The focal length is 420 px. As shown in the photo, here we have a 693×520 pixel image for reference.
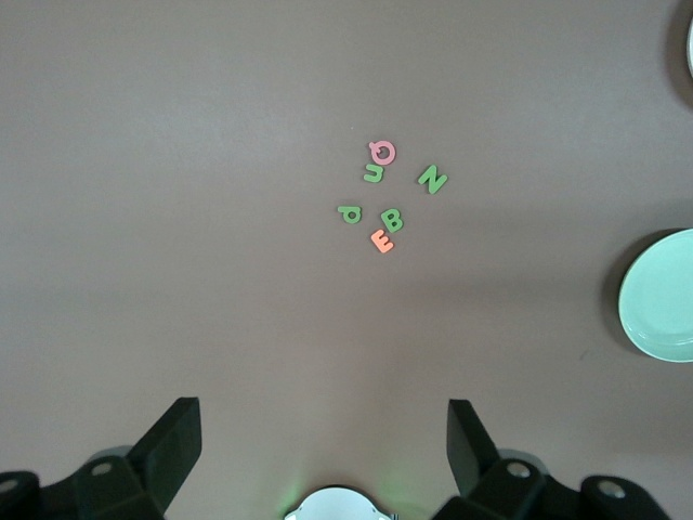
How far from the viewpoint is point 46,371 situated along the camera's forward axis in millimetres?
696

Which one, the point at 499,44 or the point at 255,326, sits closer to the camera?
the point at 499,44

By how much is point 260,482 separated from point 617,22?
87.4cm

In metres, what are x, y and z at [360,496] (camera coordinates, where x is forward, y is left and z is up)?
(0.702, -0.017, -0.390)

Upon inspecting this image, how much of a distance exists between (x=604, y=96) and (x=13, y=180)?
2.802ft

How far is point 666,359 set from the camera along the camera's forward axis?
61.1 centimetres

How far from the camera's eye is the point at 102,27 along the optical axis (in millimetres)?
568

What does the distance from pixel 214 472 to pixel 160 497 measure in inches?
27.27

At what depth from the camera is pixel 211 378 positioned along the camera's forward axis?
68.3 cm

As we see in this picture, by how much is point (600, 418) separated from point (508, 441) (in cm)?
14.9

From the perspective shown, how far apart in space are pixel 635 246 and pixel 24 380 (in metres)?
0.992

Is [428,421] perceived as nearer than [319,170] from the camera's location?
No

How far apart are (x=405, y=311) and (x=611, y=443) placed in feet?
1.330

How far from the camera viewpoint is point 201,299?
2.140 feet

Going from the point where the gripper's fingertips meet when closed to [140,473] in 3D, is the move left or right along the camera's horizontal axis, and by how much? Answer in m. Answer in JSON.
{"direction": "left", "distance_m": 0.046}

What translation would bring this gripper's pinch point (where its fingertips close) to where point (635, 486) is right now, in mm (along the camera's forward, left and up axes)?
(-67, -77, 11)

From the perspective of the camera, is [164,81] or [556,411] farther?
[556,411]

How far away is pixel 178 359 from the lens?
67.9 centimetres

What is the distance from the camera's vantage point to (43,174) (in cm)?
62.0

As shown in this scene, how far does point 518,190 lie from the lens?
1.937ft

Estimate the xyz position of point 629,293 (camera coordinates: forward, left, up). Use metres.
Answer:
(0.609, -0.409, -0.041)

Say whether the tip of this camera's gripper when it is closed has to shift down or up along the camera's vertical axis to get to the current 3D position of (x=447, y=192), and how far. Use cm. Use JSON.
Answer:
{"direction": "up", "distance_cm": 16.5}

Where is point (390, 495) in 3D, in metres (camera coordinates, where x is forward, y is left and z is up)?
(0.718, -0.070, -0.397)

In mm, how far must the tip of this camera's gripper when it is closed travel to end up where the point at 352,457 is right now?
600

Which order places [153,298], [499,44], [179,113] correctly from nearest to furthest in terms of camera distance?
[499,44] → [179,113] → [153,298]

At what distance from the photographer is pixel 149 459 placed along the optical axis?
0.376 ft

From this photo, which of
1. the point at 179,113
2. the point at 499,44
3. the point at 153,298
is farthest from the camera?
the point at 153,298
